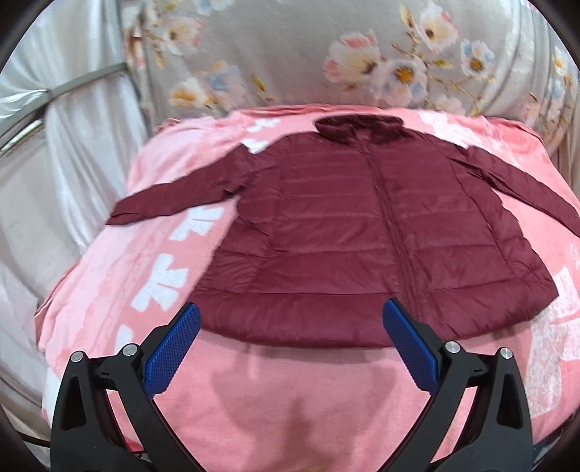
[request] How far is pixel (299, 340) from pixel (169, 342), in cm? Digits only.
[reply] 14
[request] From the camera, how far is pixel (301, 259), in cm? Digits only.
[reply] 27
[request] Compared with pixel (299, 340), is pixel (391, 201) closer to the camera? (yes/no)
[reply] no
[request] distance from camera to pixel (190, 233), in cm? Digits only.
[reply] 39
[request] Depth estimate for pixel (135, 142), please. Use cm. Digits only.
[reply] 60
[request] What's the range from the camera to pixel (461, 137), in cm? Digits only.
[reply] 48
